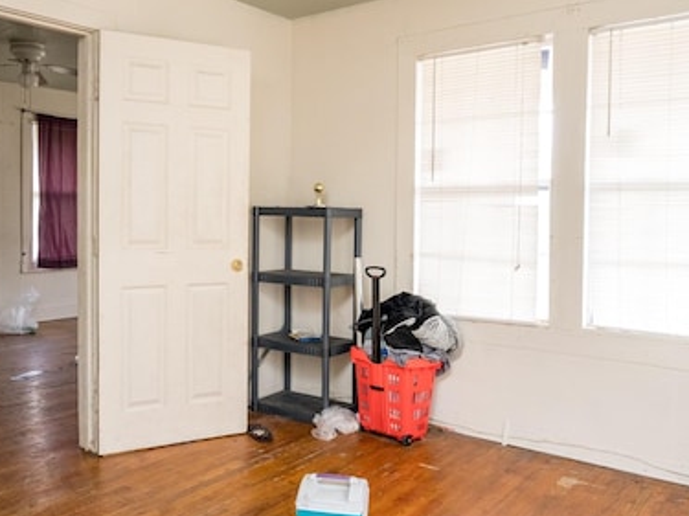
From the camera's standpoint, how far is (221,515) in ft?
8.63

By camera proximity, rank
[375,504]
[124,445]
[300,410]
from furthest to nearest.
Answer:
[300,410] → [124,445] → [375,504]

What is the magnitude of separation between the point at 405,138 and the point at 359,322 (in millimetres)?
1131

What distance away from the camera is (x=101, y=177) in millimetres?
3128

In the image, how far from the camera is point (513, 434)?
349 centimetres

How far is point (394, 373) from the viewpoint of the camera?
3.46 metres

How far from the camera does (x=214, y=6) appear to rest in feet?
12.3

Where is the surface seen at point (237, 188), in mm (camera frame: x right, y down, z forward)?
(-607, -398, 3568)

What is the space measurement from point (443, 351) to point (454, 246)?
60 centimetres

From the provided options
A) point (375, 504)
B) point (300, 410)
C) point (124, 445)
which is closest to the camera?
point (375, 504)

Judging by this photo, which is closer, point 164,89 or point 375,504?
point 375,504

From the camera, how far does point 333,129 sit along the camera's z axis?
13.5 ft

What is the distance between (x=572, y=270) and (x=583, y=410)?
703 mm

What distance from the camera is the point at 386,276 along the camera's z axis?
393 centimetres

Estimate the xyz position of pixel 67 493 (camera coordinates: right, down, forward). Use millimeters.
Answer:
(-1220, 1029, 2797)

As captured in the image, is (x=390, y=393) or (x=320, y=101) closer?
(x=390, y=393)

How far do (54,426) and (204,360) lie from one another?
0.99m

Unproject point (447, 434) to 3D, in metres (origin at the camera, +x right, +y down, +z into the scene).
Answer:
(0.58, 0.99, 3.66)

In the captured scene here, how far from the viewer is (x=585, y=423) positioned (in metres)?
3.27

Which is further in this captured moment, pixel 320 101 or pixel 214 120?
pixel 320 101

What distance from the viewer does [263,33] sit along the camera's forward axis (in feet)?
13.4

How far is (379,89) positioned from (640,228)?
1697 mm

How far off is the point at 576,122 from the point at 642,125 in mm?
304
